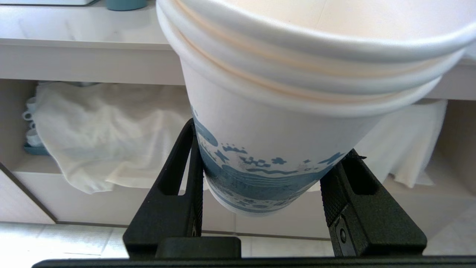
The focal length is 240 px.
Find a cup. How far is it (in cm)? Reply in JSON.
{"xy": [34, 140], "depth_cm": 89.1}
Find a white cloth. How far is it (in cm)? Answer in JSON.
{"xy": [109, 125], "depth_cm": 81.0}
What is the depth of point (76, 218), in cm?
107.7
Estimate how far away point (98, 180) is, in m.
0.854
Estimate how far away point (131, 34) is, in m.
0.546
